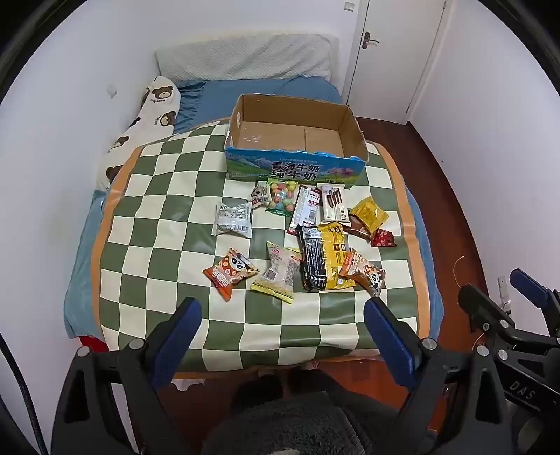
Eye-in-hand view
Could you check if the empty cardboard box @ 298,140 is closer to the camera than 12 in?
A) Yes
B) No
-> B
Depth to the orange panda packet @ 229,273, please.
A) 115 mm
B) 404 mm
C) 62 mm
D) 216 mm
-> B
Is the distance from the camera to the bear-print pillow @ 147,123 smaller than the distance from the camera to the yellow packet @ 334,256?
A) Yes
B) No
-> B
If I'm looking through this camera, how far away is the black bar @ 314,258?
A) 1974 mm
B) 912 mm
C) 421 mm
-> C
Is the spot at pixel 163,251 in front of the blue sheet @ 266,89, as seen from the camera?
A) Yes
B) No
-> A
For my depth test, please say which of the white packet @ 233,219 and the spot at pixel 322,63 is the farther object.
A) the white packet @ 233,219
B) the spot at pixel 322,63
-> B
